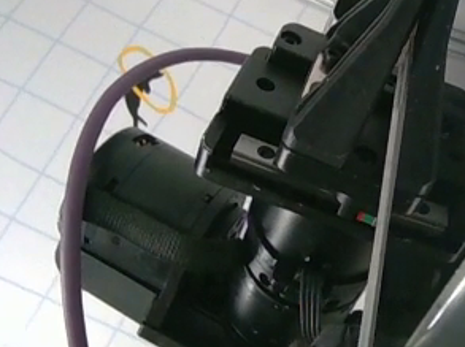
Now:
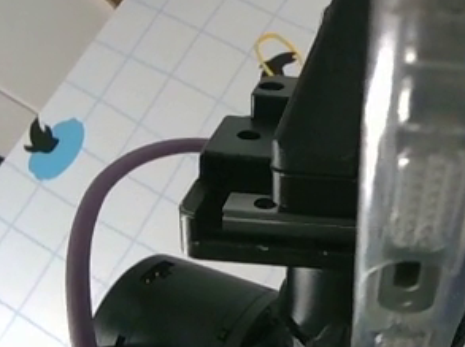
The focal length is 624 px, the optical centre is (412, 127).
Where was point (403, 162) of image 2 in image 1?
moved
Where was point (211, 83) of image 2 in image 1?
[69, 97]
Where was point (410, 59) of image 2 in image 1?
moved
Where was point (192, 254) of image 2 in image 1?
moved
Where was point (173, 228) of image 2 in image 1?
[27, 254]
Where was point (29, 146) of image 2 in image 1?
out of view
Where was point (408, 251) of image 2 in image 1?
on the gripper
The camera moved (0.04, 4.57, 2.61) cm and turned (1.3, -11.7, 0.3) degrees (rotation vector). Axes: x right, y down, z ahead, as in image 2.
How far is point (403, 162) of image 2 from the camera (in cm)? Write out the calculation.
Match in image 1: it moved, so can't triangulate
Estimated depth ≈ 5.8 cm
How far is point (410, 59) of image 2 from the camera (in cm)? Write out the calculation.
Match in image 1: it moved, so can't triangulate
Estimated depth ≈ 5.0 cm
